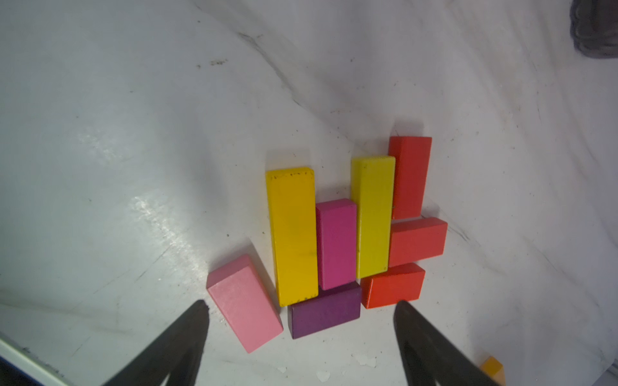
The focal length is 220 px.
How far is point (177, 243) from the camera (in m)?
0.135
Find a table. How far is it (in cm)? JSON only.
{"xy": [117, 150], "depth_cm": 11.5}
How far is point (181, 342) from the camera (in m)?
0.073
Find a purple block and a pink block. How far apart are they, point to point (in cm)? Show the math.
Purple block: pixel (324, 311), depth ≈ 16.7 cm
Pink block: pixel (244, 302), depth ≈ 14.3 cm
Gap in the image plane ≈ 5.8 cm
Depth gap = 16.7 − 14.3 = 2.4 cm
Distance = √(gap in the image plane² + depth gap²) = √(5.8² + 2.4²) = 6.3 cm
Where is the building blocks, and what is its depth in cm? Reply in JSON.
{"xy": [336, 243], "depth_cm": 15.6}
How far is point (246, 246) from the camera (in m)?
0.150
